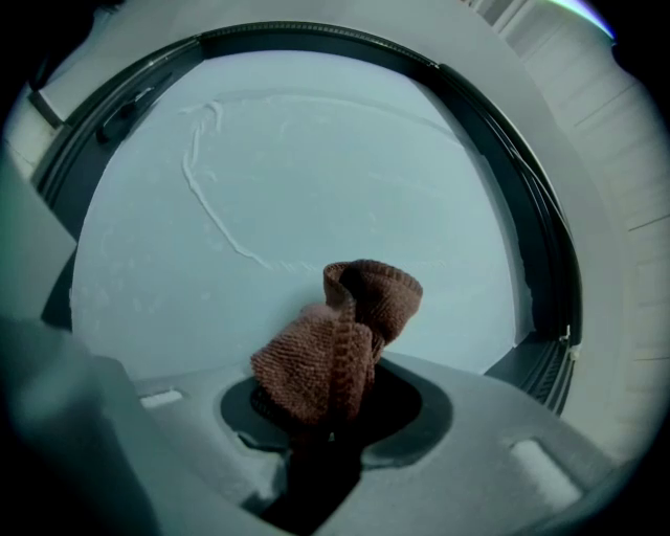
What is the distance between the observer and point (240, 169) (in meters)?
0.120

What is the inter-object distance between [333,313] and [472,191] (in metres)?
0.297

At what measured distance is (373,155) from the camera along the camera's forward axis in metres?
0.158

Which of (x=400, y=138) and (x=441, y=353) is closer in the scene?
(x=441, y=353)

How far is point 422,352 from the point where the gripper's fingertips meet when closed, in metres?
0.091

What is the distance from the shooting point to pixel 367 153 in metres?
0.157

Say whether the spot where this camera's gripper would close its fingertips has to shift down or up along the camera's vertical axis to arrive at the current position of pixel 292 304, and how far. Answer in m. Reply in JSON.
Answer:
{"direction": "up", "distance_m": 0.026}

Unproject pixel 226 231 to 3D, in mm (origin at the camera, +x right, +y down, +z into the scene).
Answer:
(-86, -28, 108)

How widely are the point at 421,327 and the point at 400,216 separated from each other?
108 millimetres

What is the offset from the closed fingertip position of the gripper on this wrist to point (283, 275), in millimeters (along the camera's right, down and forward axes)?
(-32, -47, 6)

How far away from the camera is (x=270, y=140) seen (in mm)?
133

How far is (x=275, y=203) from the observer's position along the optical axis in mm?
121

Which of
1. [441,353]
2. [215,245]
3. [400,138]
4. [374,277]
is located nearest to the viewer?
[374,277]

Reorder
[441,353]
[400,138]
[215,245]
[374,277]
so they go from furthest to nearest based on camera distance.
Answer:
[400,138] → [441,353] → [215,245] → [374,277]

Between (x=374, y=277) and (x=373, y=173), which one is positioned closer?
(x=374, y=277)

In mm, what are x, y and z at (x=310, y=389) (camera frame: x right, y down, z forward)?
(-10, 47, 52)

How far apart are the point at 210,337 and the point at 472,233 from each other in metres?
0.302

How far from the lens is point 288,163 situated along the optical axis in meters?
0.131

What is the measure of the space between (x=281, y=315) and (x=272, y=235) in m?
0.061

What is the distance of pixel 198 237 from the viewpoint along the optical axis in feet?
0.335

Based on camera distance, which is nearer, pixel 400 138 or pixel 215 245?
pixel 215 245

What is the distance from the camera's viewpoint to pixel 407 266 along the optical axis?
0.137m

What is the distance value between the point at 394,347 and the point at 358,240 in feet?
0.312

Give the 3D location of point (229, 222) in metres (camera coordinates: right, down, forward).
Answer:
(-0.085, -0.036, 0.110)

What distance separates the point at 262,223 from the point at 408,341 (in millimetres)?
158

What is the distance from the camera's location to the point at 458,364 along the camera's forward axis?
0.131 meters

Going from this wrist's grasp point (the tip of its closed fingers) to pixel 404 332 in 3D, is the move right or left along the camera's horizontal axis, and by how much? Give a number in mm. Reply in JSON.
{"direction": "right", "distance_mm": 66}
